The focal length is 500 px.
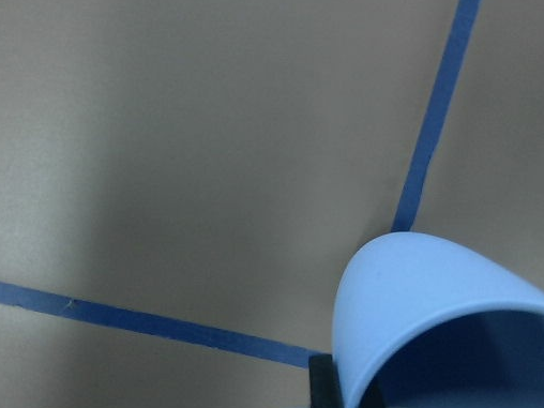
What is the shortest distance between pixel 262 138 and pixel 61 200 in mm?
92

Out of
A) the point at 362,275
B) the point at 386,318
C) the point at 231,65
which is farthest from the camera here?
the point at 231,65

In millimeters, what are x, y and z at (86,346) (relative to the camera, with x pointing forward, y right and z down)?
(231, -85, 65)

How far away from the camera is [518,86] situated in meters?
0.222

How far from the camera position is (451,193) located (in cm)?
22.7

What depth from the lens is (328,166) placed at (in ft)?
0.735

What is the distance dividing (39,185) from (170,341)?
3.55 inches

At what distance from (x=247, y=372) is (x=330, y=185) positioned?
96 mm

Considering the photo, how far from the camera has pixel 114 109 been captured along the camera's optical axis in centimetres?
21.8

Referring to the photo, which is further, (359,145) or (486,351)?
(359,145)

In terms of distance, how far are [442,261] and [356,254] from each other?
0.065 m

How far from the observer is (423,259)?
0.562 feet

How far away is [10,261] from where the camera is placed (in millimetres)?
225

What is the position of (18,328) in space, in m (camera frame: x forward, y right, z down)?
(0.229, -0.114, 0.056)

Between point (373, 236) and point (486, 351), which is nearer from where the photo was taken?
point (486, 351)

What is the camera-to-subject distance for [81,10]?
0.698 feet

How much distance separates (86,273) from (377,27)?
16.9 cm

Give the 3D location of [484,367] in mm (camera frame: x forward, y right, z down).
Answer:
(189, 83, 64)

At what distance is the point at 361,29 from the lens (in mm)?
217

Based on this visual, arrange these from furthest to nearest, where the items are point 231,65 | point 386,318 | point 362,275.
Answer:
point 231,65 → point 362,275 → point 386,318

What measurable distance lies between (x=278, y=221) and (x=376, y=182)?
0.157ft

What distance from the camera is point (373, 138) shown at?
0.731 ft
